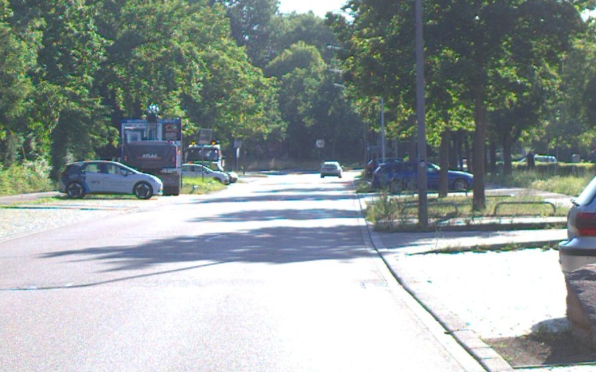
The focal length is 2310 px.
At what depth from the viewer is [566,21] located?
57553mm

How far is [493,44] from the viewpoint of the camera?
5849 cm

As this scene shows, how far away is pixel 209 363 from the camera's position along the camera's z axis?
1782 cm

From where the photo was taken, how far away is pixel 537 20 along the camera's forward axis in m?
57.9

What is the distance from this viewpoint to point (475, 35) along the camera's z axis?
58326 mm

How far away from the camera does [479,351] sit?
19.1m

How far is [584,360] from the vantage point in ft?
57.6

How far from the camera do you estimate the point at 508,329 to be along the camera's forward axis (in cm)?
2128
